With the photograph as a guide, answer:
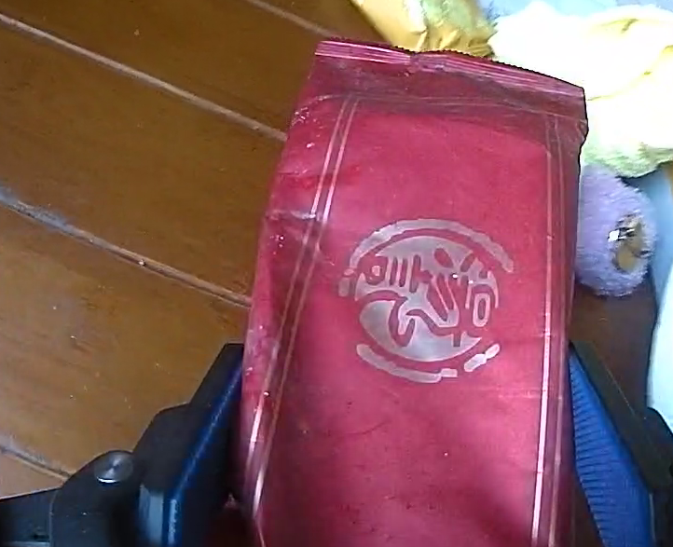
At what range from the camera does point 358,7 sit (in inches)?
9.59

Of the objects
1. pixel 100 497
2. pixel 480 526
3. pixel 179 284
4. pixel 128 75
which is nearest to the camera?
pixel 100 497

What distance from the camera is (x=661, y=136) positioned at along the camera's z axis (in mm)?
200

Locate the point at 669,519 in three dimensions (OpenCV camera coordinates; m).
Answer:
(0.046, 0.037, 0.067)

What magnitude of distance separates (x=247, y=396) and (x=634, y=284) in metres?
0.181

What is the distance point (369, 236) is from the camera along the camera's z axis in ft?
0.411

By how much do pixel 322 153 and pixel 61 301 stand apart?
0.083 metres

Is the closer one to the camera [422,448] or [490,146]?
[422,448]

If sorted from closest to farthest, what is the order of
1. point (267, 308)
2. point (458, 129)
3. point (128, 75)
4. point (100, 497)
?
point (100, 497) → point (267, 308) → point (458, 129) → point (128, 75)

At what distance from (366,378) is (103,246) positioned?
0.091 meters

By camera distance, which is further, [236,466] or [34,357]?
[34,357]

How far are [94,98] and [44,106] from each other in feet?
0.059

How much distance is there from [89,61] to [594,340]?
0.219m

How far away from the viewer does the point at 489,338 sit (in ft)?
0.371

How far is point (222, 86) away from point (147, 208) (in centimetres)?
5.7

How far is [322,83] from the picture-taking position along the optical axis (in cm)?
14.9

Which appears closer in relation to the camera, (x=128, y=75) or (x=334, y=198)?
(x=334, y=198)

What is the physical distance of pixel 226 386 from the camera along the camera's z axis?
107 millimetres

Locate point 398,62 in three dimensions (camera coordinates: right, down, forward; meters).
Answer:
(0.017, -0.059, 0.153)

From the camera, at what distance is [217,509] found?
93 millimetres

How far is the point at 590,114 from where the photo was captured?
22.0 centimetres

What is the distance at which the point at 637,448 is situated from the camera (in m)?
0.080

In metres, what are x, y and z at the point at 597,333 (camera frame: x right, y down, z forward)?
(0.106, 0.027, 0.218)
